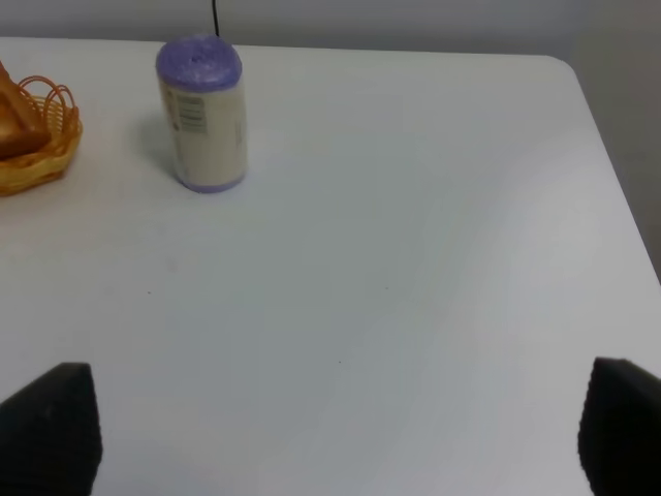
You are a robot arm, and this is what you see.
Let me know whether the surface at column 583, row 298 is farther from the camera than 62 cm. no
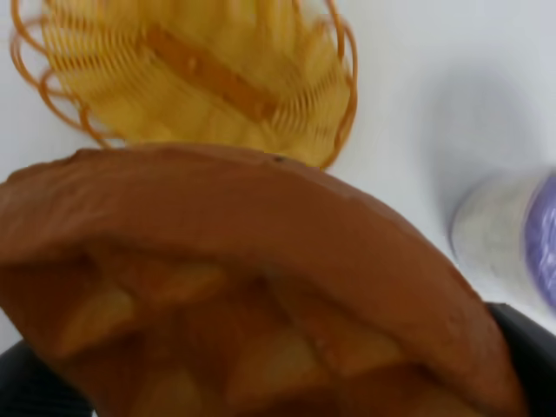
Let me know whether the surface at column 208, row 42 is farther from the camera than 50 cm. no
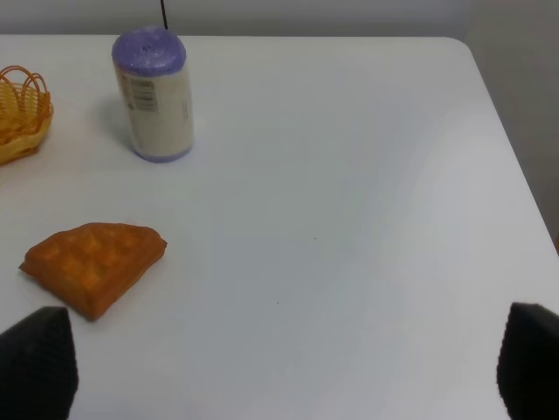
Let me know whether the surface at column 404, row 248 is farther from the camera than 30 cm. yes
